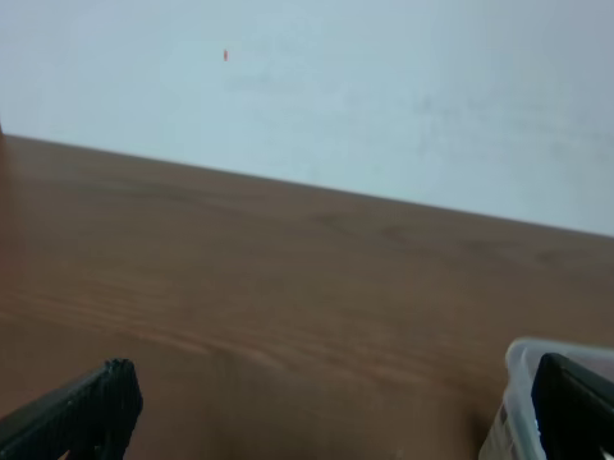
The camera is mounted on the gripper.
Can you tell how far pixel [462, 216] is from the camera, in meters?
Approximately 0.600 meters.
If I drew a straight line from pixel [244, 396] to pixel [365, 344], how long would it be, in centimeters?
Approximately 11.4 centimeters.
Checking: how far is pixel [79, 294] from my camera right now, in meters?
Approximately 0.378 meters.
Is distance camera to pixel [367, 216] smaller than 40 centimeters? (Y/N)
N.
